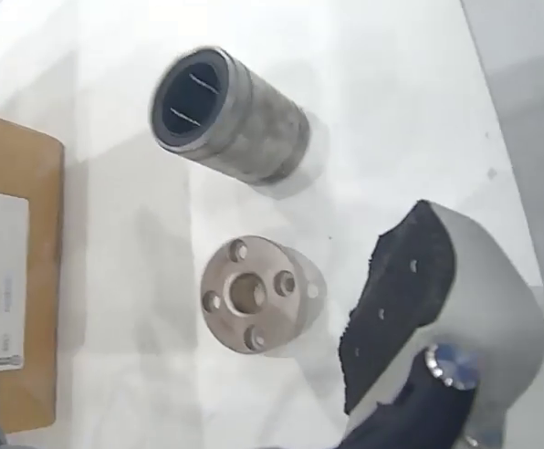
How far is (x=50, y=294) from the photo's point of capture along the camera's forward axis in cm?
31.3

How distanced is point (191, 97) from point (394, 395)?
0.544 ft

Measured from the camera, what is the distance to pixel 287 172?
9.52 inches

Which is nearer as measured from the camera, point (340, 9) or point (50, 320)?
point (340, 9)

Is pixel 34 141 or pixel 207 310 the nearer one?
pixel 207 310

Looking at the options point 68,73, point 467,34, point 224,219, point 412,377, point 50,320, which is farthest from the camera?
point 68,73

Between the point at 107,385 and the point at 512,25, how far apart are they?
3.000 ft

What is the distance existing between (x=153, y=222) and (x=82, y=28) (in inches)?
9.46

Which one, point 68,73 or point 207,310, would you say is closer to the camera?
point 207,310

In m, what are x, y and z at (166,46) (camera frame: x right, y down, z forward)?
(-0.079, -0.135, 0.315)

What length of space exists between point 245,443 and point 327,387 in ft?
0.180

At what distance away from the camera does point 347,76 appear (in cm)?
23.7

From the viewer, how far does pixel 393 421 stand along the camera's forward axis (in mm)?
73

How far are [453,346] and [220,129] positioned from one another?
0.132 meters

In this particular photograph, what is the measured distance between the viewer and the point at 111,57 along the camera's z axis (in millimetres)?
352

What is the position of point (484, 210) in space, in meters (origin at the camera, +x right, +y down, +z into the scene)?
(0.084, -0.006, 0.196)

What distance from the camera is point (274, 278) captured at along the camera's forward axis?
0.687 feet

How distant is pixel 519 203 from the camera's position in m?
0.191

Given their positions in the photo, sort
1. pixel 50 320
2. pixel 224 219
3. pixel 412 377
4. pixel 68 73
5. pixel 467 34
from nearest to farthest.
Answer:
1. pixel 412 377
2. pixel 467 34
3. pixel 224 219
4. pixel 50 320
5. pixel 68 73

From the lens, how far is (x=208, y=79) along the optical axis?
0.665 ft

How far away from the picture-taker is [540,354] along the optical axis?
8.0cm

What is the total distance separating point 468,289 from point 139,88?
0.988 feet

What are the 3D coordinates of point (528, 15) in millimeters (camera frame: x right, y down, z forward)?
(452, -369, 839)
